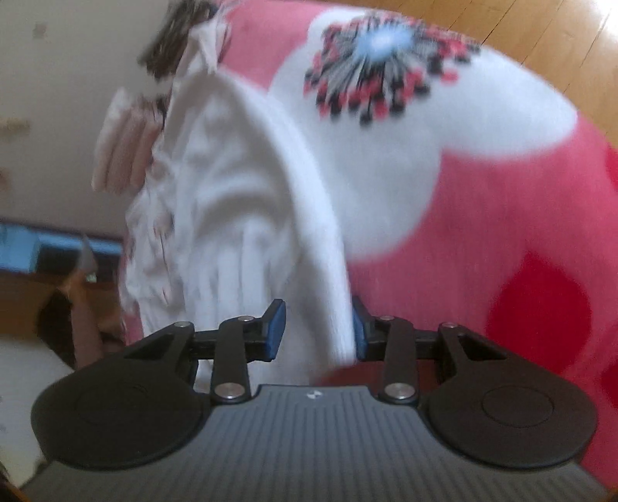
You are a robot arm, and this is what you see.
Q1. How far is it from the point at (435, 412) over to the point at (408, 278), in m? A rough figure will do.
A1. 0.08 m

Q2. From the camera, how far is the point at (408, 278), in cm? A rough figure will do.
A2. 13 cm

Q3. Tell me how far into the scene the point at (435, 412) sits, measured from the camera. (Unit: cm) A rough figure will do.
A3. 5 cm

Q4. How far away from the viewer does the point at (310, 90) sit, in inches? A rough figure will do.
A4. 8 in

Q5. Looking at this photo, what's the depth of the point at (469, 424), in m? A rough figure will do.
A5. 0.04 m

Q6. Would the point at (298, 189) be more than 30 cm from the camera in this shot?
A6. no

